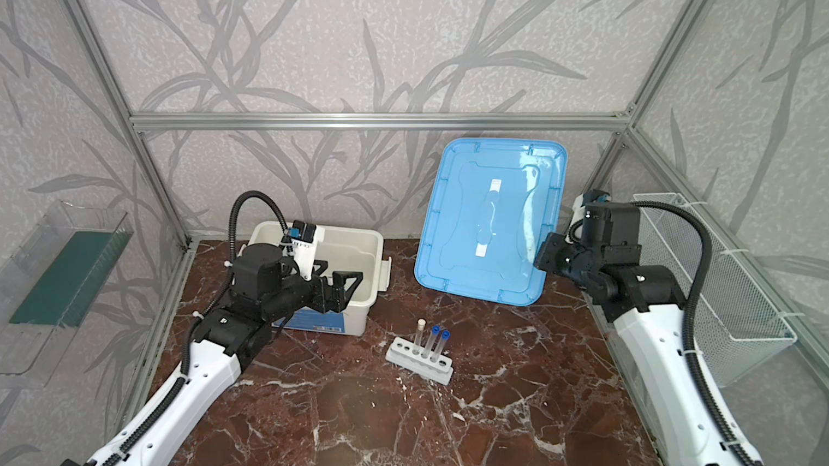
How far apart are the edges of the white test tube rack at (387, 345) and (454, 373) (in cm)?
16.5
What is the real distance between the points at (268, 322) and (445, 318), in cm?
61.2
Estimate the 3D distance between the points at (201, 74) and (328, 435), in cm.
85.0
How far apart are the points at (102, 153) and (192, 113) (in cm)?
22.1
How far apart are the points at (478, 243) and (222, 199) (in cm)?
75.6
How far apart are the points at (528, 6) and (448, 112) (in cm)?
25.5
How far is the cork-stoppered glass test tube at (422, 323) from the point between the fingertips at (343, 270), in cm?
23.4
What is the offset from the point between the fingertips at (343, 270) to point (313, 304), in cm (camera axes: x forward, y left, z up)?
-7.4, 4.8, -5.7
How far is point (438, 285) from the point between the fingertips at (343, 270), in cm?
21.0
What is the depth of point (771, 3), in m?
0.665
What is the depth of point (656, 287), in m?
0.488
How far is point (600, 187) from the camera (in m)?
1.106
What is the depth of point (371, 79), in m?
0.921
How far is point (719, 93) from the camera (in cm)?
76.3
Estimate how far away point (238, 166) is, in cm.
109.6
